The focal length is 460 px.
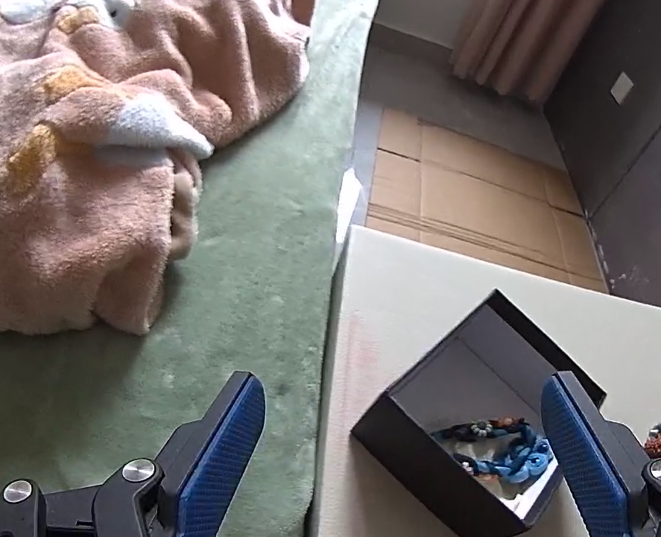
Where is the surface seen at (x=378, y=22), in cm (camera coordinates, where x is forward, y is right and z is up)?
(159.7, 16.2, 95.5)

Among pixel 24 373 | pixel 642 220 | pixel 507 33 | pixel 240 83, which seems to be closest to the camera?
pixel 24 373

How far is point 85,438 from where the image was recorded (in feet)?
0.707

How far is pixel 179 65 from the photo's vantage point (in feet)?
1.177

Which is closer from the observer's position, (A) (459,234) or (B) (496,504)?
(B) (496,504)

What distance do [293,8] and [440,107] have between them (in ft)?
3.385

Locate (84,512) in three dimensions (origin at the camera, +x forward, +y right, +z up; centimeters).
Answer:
(6.8, -4.7, -4.5)

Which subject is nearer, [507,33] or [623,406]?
[623,406]

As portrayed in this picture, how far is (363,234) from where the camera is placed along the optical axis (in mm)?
364

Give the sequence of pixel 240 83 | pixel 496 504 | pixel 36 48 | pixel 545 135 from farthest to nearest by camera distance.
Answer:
1. pixel 545 135
2. pixel 240 83
3. pixel 36 48
4. pixel 496 504

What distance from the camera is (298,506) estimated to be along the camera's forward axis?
0.226m

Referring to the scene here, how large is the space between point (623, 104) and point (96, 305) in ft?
4.839

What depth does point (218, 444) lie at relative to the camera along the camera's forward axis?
0.295ft

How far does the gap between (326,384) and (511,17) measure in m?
1.529

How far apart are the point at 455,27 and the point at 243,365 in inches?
67.00

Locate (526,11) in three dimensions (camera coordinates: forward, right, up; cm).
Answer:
(131.5, 65.8, 90.6)

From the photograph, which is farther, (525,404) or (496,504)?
(525,404)

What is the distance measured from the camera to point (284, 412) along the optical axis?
0.263 meters

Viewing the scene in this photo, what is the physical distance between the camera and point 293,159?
1.323 feet

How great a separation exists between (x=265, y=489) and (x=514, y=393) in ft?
0.606

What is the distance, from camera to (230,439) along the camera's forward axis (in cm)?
9.6

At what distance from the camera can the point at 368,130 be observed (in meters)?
1.272

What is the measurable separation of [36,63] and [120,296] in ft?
0.594
